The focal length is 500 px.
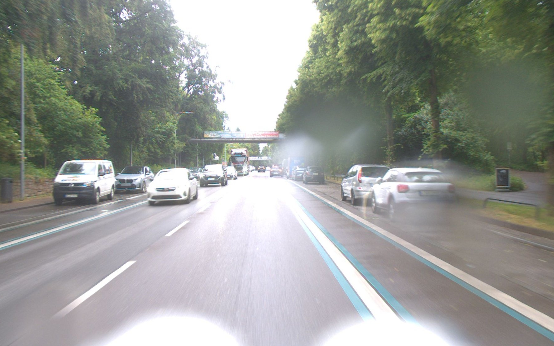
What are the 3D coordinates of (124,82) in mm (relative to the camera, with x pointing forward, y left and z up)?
(37184, 11384, 6415)

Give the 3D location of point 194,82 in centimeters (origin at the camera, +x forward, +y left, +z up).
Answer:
(6806, 1120, 1180)

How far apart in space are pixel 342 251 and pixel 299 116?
44516mm

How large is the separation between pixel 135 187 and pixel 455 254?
25.3 meters

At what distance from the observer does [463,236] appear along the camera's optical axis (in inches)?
450

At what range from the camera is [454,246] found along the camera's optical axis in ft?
32.2

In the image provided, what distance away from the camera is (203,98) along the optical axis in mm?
71164

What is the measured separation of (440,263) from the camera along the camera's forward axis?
26.7 ft

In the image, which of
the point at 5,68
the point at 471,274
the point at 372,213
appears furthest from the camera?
the point at 5,68

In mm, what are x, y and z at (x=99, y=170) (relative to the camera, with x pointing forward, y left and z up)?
(23408, 8301, 113)

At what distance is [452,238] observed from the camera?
36.1ft

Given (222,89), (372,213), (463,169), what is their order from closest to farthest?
(372,213) → (463,169) → (222,89)

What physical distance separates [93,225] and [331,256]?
806 centimetres

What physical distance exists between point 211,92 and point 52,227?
187ft

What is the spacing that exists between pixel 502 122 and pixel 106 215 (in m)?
30.3

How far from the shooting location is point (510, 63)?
35966mm

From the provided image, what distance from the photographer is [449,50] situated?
18.6 meters

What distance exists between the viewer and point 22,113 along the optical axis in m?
23.8

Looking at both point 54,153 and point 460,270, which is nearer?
point 460,270

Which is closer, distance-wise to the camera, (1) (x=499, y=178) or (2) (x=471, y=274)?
(2) (x=471, y=274)

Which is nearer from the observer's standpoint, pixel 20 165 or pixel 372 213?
pixel 372 213

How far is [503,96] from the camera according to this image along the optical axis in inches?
1418

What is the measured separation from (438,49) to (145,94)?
26.5 meters
